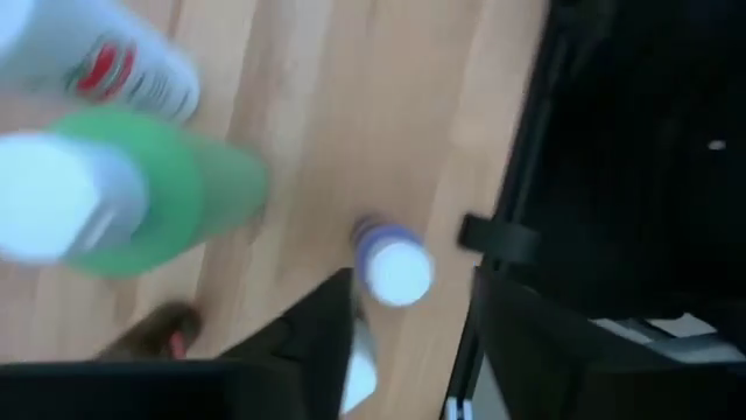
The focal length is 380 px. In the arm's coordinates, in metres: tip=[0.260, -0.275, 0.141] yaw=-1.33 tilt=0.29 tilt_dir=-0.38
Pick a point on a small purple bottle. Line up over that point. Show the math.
Small purple bottle: pixel (394, 263)
Where the gripper would land: (381, 247)
Error right in the image ~ 0.005 m
Error up in the image ~ -0.006 m
Image right, in the arm's axes = (cos(yaw), sin(yaw)) = (cos(-1.33), sin(-1.33)) = (0.238, -0.971)
Image up, in the arm's axes = (-sin(yaw), cos(yaw)) = (0.971, 0.238)
Move = error right * image right + error up * image up = 0.005 * (0.238, -0.971) + (-0.006) * (0.971, 0.238) = (-0.005, -0.006) m
New position = tip + move = (0.260, -0.275) + (-0.005, -0.006) = (0.255, -0.281) m
Length of the move = sqrt((-0.005)**2 + (-0.006)**2) = 0.008 m
Lined up before the move (within 0.02 m)? 0.008 < 0.02, so yes
